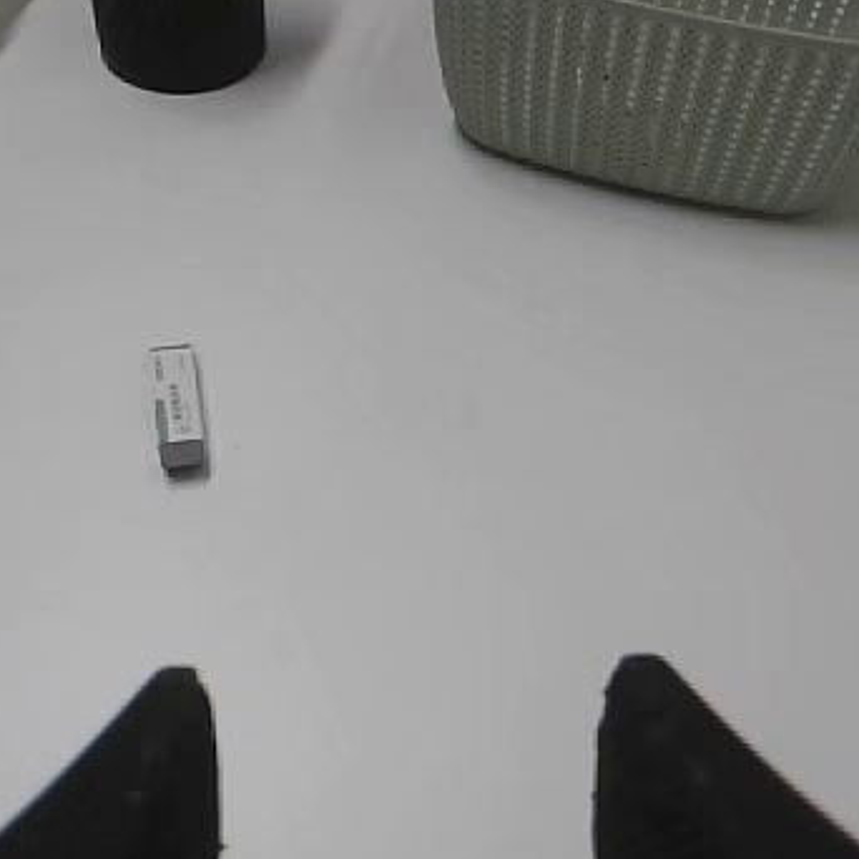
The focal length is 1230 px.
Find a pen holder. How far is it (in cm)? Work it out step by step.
Location: (174, 8)
Opposite edges: (96, 21), (264, 21)
Apparent span = 264 - 96 = 168 px
Physical span: about 7.3 cm
Distance from the camera = focal length * physical span / apparent span = 1230 * 7.3 / 168 = 53.4 cm
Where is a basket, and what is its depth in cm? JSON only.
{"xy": [702, 61], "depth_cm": 44.9}
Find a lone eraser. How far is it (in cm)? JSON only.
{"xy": [174, 410], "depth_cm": 41.3}
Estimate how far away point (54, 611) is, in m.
0.379
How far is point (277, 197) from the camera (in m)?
0.504
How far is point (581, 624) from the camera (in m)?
0.383
